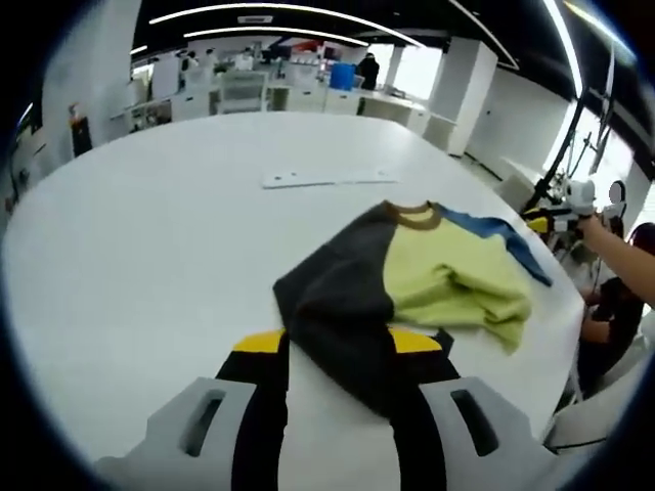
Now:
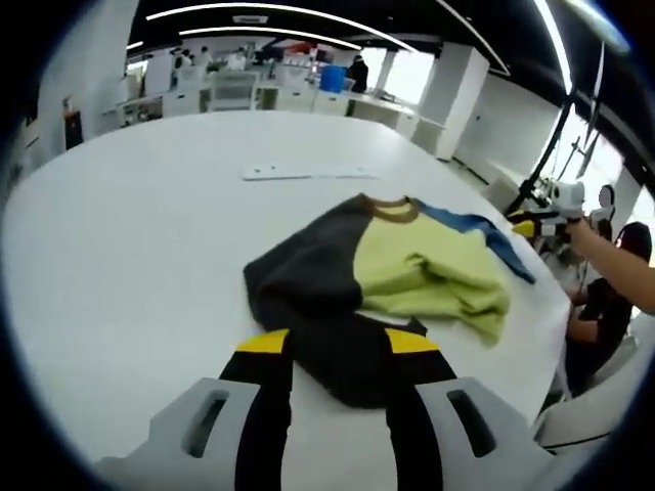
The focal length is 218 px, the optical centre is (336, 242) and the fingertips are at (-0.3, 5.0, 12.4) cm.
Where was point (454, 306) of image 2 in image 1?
[479, 315]
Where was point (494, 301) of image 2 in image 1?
[517, 310]
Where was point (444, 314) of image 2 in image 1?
[469, 323]
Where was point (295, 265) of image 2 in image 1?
[330, 280]
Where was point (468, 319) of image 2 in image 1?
[491, 328]
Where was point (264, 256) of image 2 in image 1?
[294, 270]
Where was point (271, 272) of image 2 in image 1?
[306, 288]
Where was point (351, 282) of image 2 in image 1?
[383, 296]
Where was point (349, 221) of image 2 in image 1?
[375, 230]
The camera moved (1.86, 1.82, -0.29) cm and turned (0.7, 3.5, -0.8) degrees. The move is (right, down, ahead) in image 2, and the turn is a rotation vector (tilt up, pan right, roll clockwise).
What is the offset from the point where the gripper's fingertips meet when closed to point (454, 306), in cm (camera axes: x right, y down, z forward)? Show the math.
Match in image 1: (479, 315)
Lens distortion: too large to triangulate
Depth ~ 22.4 cm
Right of the camera ~ 14.2 cm
Down from the camera ~ 7.7 cm
Offset = (right, down, depth) - fingertips = (14.2, 7.7, 22.4) - (-0.3, 5.0, 12.4) = (14.5, 2.7, 10.0) cm
Would closing now pinch that exact spot? no
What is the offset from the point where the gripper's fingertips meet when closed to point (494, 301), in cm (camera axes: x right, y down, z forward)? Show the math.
Match in image 1: (517, 310)
Lens distortion: too large to triangulate
Depth ~ 20.8 cm
Right of the camera ~ 19.5 cm
Down from the camera ~ 7.3 cm
Offset = (right, down, depth) - fingertips = (19.5, 7.3, 20.8) - (-0.3, 5.0, 12.4) = (19.8, 2.3, 8.4) cm
Would closing now pinch that exact spot? no
